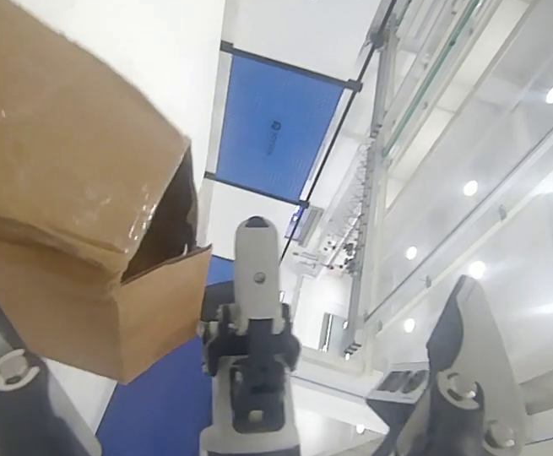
Of the spot at pixel (486, 164) and the spot at pixel (217, 17), is the latter farther from the camera? (Y/N)
N.
Of the spot at pixel (390, 102) and the spot at pixel (517, 148), is the latter farther from the camera? (Y/N)
N.
Of the spot at pixel (383, 283) and the spot at pixel (4, 106), is the latter farther from the camera? (Y/N)
N.
